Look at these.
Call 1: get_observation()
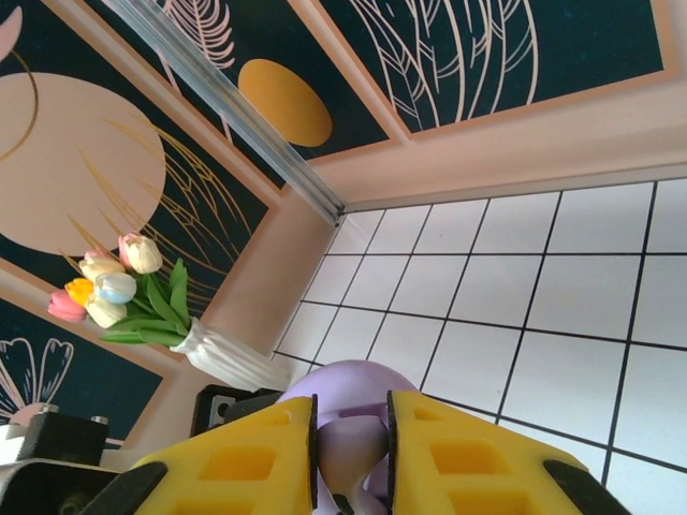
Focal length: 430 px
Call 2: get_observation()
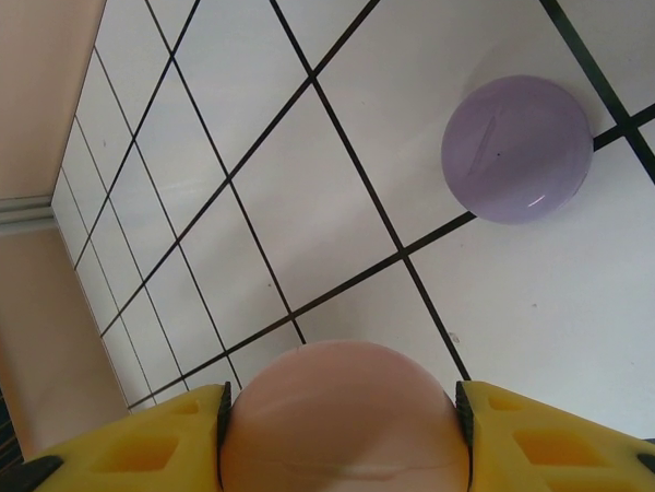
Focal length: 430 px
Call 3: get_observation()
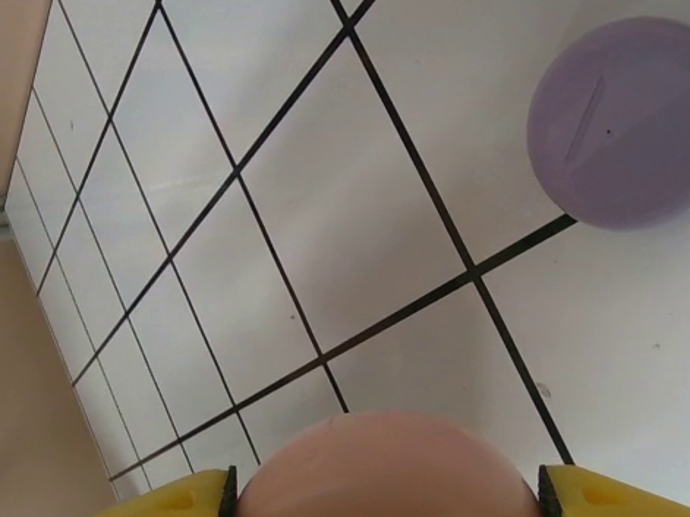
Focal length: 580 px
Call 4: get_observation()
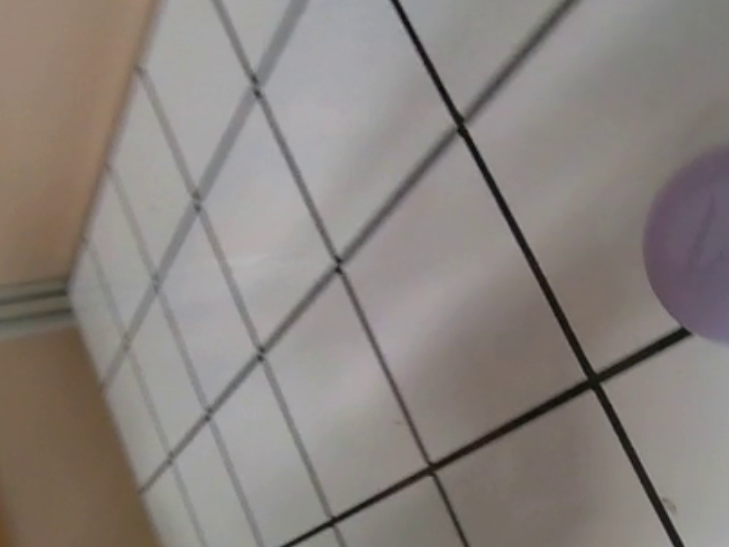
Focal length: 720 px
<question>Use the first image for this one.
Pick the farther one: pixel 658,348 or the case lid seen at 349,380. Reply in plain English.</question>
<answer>It's pixel 658,348.</answer>
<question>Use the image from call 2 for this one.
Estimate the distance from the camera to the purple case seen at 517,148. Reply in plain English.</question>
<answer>Around 13.7 cm.</answer>
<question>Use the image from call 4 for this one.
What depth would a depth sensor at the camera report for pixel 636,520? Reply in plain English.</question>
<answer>It's 21.5 cm away.</answer>
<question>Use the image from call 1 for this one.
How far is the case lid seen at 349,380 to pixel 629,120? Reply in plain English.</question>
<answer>Approximately 51.3 cm.</answer>
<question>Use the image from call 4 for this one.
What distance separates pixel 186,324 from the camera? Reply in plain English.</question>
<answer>Pixel 186,324 sits about 47.8 cm away.</answer>
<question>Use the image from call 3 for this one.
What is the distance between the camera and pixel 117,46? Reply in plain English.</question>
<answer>Pixel 117,46 sits about 35.0 cm away.</answer>
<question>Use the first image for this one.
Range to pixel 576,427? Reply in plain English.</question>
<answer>Depth: 38.0 cm.</answer>
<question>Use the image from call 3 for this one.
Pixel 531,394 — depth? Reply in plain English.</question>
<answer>It's roughly 18.6 cm from the lens.</answer>
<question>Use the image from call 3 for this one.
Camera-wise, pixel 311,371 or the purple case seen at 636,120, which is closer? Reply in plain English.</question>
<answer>I'd say the purple case seen at 636,120.</answer>
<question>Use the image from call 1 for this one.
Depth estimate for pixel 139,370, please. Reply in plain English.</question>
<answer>I'd estimate 65.0 cm.</answer>
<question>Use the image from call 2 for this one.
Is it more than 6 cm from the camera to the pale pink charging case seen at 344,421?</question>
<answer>Yep.</answer>
